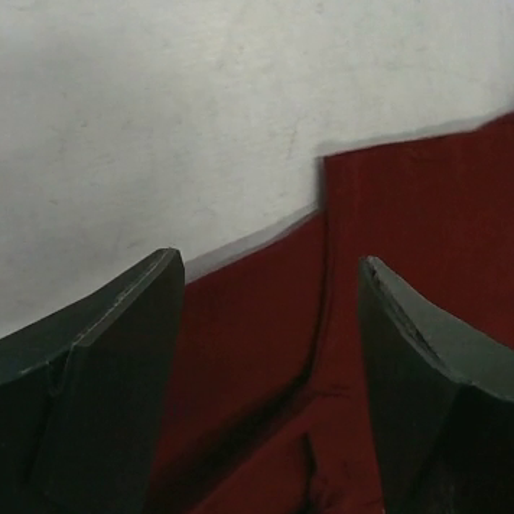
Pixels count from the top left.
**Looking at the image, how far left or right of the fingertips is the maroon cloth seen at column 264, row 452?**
Something like 0.3cm left.

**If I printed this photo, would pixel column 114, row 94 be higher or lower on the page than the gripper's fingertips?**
Pixel column 114, row 94 is higher in the photo.

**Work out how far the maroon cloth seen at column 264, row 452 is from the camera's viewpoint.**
Looks like 23.5cm.

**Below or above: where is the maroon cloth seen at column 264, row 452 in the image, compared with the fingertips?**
In the image, the maroon cloth seen at column 264, row 452 is below the fingertips.

